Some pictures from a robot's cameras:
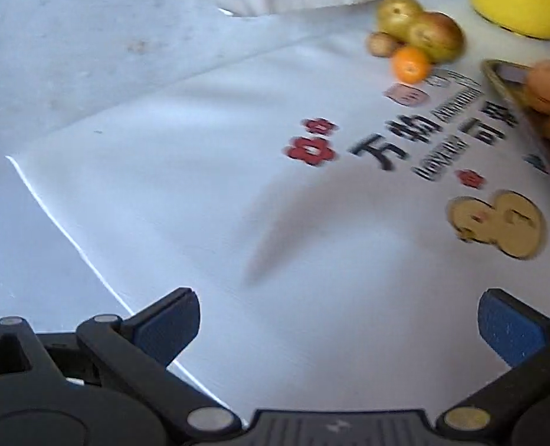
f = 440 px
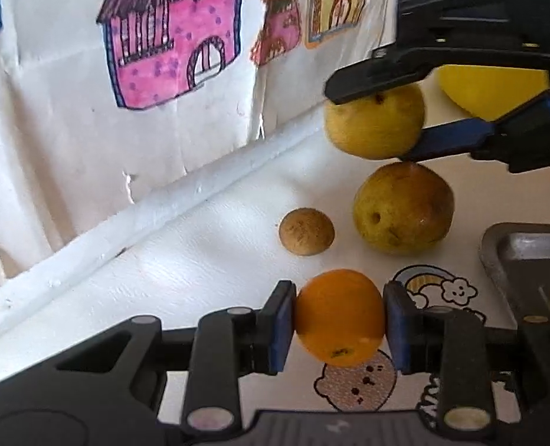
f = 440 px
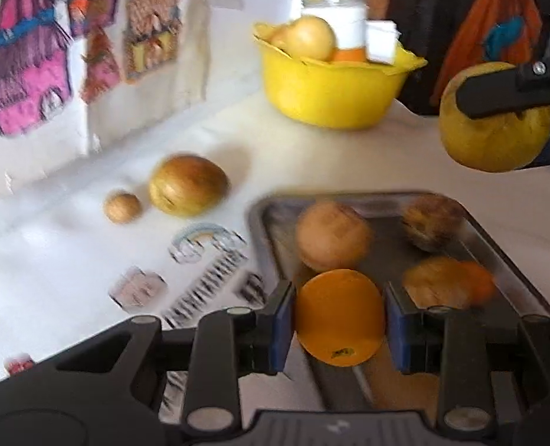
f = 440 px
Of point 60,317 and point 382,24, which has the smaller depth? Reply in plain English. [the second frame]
Of point 60,317 and point 382,24, nearest the camera position is point 60,317.

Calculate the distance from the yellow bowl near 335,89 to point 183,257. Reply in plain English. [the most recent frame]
The actual distance between the yellow bowl near 335,89 and point 183,257 is close to 261 millimeters.

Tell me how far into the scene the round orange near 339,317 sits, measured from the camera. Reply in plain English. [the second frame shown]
The camera sees the round orange near 339,317 at a depth of 137 millimeters.

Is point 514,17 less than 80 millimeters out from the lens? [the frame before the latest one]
No.

